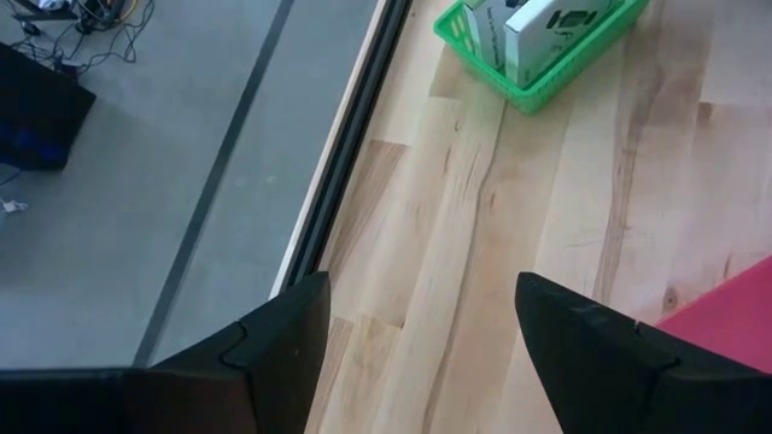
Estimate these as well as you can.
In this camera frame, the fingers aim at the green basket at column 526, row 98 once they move up.
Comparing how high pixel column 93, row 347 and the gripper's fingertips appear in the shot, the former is lower.
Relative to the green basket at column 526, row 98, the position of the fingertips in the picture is lower.
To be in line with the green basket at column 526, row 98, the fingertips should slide 9.2cm to the right.
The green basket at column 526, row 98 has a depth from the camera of 29.3cm.
